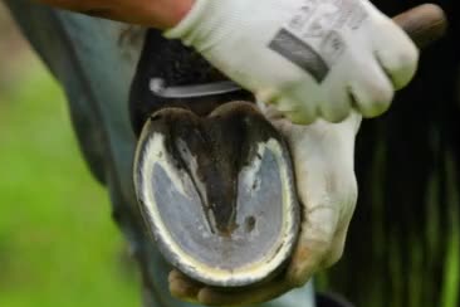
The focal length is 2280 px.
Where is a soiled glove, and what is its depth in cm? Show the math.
Position in the image: (317, 214)
Edge pixels: (239, 305), (360, 116)
Size in the image = sqrt((360 - 239)**2 + (305 - 116)**2) = 224 px
Real size ~ 16.5 cm
Distance = focal length * real size / size in the image = 2280 * 16.5 / 224 = 167.9 cm
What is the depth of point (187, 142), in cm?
174.1
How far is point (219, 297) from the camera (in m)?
1.668
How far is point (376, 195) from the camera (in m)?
2.147
